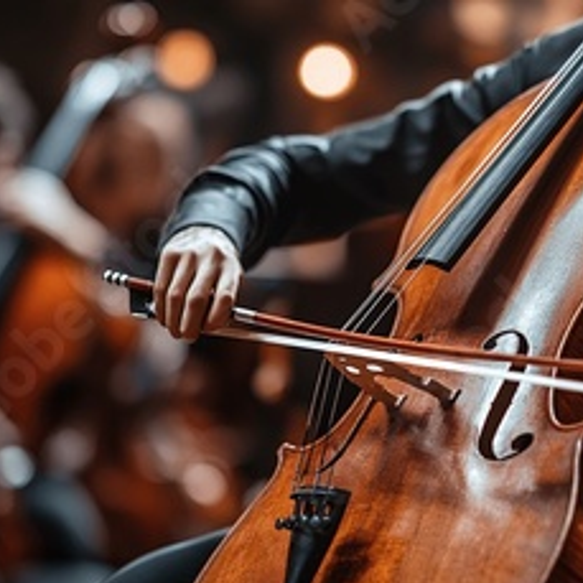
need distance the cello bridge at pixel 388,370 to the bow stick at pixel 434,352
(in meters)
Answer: 0.05 metres
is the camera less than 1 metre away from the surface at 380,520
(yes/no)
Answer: no
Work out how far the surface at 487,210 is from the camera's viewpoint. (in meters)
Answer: 2.80 metres
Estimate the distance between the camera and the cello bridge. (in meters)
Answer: 2.63 metres
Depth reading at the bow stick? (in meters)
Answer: 2.62 metres
